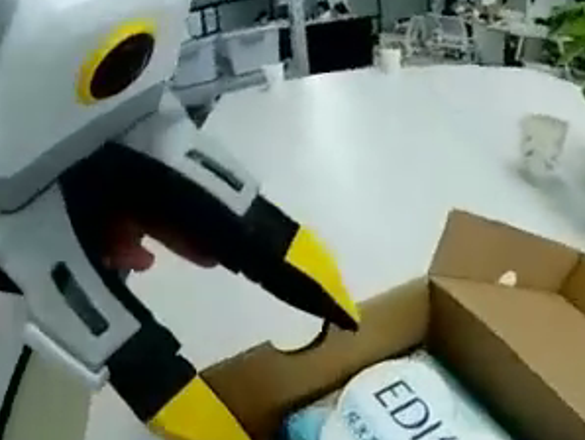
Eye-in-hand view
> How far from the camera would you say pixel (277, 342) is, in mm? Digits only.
314
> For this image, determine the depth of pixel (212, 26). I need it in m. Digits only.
5.047
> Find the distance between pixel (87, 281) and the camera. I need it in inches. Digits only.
4.6
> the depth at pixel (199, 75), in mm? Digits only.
1991
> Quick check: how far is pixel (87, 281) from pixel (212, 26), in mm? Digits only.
5687
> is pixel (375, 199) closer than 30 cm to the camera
no
